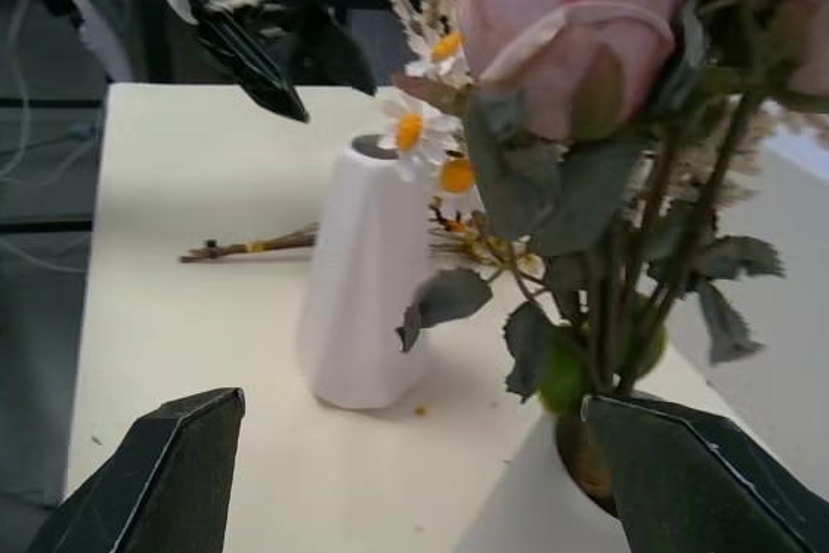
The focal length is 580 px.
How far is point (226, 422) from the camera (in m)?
0.093
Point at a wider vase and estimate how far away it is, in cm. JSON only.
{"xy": [370, 255], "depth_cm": 28.2}
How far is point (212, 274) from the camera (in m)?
0.440
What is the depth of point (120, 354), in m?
0.369
